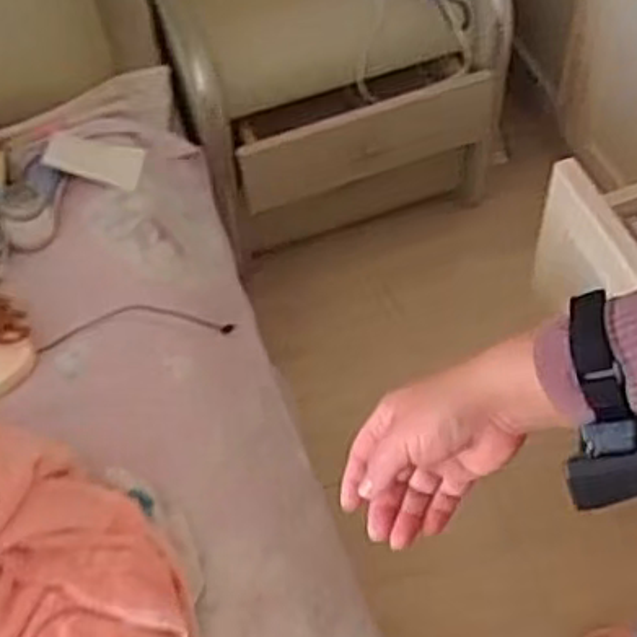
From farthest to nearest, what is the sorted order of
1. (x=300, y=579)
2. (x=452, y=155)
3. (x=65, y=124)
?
(x=452, y=155)
(x=65, y=124)
(x=300, y=579)

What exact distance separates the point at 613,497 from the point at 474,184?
1231mm

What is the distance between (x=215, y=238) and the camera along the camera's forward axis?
4.166 ft

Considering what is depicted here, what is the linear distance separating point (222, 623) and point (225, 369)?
1.060ft

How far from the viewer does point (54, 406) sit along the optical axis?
100.9 centimetres

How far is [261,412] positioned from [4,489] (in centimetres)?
36.1

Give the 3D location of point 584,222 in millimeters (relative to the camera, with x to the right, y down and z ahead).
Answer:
(285, -102, 1039)

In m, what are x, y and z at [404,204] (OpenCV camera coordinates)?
(0.150, -0.198, 1.674)

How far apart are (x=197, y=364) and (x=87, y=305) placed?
0.150 meters

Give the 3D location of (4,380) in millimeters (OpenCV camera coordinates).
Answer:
(-348, 69, 1025)

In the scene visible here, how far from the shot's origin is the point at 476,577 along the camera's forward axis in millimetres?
1341

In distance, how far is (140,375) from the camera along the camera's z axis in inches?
41.07

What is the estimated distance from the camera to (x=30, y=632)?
30.09 inches

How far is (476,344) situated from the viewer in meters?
1.602

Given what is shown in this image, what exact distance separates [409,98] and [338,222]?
28.8 centimetres

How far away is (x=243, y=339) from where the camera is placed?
3.814ft

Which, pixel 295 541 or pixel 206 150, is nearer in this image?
pixel 295 541

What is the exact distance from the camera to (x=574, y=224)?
1056 millimetres

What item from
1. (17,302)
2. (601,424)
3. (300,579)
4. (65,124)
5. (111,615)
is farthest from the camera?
(65,124)

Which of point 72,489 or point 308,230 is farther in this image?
point 308,230

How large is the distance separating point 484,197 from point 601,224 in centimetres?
67.9

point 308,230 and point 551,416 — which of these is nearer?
point 551,416

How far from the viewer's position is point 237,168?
1367mm
